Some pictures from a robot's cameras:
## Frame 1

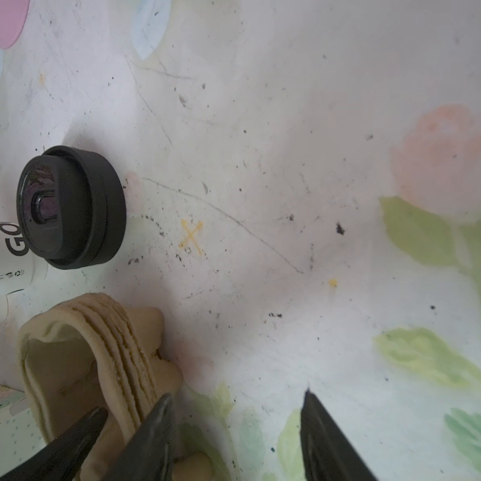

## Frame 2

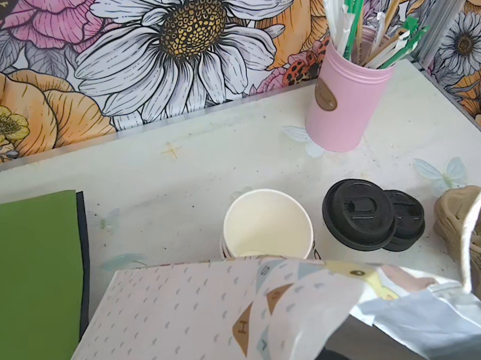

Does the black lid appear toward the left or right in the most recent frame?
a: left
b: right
b
